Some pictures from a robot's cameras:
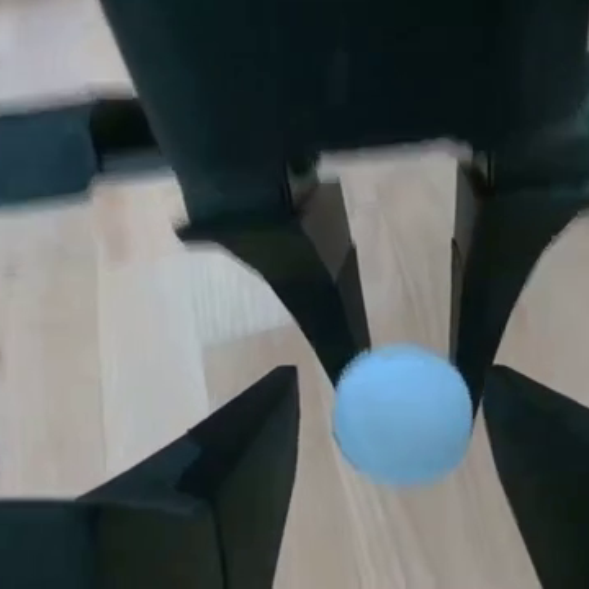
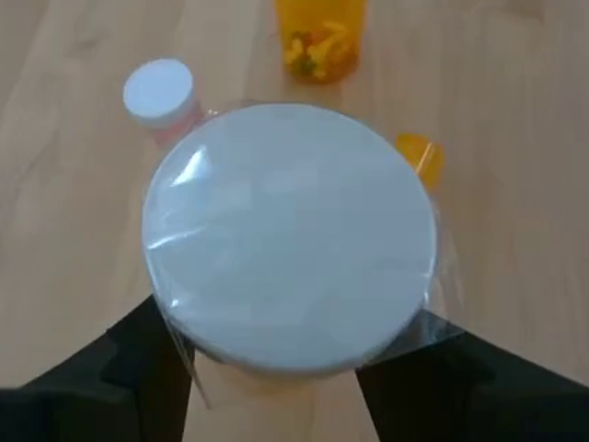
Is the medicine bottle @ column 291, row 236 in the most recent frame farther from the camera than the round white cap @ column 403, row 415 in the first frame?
no
